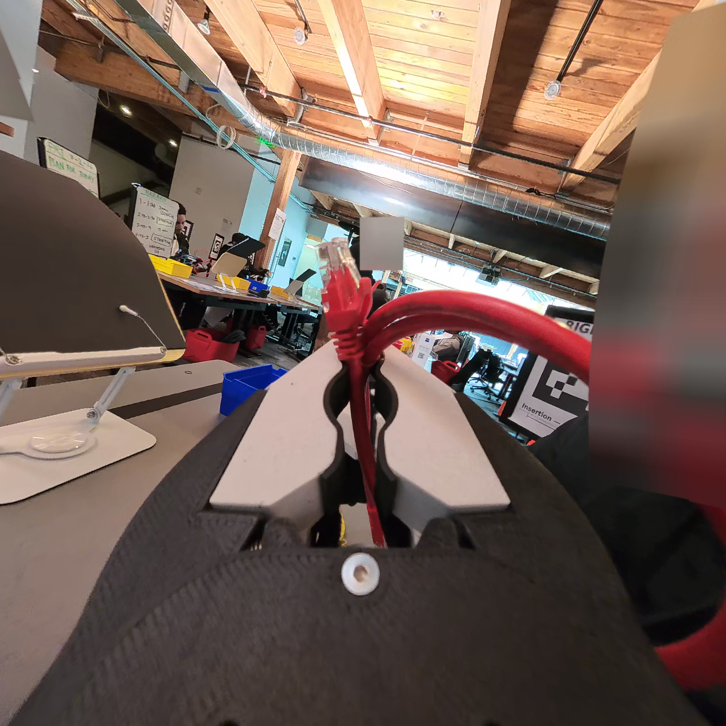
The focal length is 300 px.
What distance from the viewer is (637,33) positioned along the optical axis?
215.0 cm

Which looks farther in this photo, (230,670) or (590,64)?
(590,64)

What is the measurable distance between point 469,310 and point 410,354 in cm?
204.4

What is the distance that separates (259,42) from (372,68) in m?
1.274

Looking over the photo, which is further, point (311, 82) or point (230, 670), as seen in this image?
point (311, 82)

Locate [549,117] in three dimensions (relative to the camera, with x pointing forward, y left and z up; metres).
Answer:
(3.115, -1.904, 2.515)

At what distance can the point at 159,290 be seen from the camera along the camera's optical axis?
0.590 meters

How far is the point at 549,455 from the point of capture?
16.88 inches

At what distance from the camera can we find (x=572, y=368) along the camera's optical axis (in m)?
0.072

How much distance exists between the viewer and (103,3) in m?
3.128

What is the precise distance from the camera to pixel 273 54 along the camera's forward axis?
3.520 m

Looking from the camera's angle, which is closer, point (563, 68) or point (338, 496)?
point (338, 496)

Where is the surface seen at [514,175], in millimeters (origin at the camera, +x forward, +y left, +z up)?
(3813, -1891, 2346)

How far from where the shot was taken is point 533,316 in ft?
0.255

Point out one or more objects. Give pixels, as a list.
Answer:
- thin red ethernet cord (471, 310)

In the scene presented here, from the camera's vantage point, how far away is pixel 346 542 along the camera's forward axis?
495 mm

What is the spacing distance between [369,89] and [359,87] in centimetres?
28.6

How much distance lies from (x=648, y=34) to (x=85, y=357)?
12.157 ft
